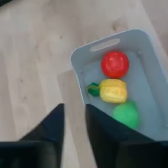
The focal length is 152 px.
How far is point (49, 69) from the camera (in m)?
0.378
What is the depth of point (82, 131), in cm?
32.4
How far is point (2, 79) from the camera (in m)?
0.420
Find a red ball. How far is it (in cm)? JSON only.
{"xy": [115, 64], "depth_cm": 28.5}
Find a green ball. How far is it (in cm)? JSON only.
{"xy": [126, 114], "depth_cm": 25.8}
